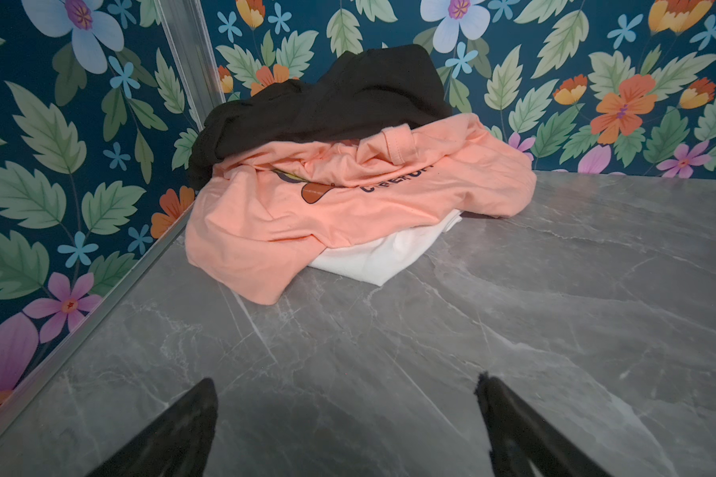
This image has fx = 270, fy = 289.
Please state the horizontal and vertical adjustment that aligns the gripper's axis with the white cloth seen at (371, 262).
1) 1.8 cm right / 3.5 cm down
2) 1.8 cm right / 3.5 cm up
1
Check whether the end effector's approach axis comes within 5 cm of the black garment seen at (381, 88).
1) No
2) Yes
1
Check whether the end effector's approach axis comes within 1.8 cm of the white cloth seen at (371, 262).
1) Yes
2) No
2
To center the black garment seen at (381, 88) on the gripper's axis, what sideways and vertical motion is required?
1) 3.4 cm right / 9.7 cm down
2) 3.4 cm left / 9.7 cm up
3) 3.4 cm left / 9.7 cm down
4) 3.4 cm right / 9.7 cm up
4
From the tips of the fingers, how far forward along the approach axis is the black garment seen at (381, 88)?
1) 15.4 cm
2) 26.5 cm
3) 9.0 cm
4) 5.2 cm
2
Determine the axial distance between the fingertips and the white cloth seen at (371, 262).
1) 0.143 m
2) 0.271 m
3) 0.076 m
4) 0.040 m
1
